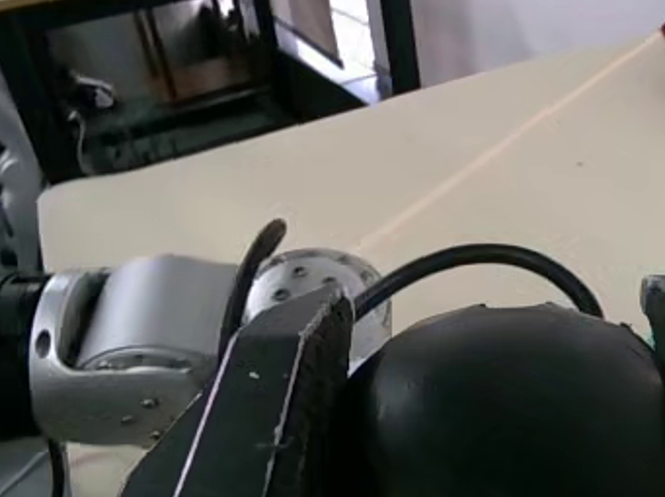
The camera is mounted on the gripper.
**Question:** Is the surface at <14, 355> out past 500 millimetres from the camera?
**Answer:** No

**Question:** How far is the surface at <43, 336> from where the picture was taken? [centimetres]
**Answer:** It's 26.7 centimetres away.

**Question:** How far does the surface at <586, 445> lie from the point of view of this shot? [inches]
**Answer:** Around 2.6 inches.

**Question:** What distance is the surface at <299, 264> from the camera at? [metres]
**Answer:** I'd say 0.264 metres.

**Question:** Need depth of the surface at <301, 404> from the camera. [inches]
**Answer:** 2.8 inches.

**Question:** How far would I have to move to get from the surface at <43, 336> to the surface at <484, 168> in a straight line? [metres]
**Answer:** roughly 0.423 metres

